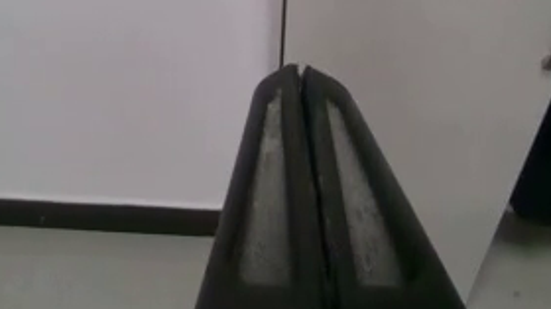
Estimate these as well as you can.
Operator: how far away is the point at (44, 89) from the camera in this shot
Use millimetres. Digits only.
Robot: 822
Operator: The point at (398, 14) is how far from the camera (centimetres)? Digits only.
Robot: 44.6
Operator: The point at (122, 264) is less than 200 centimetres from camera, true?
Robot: yes
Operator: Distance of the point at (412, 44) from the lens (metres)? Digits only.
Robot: 0.465
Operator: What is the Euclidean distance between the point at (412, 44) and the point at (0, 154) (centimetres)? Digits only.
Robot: 67.1
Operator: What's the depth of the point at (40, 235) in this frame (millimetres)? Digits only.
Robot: 993
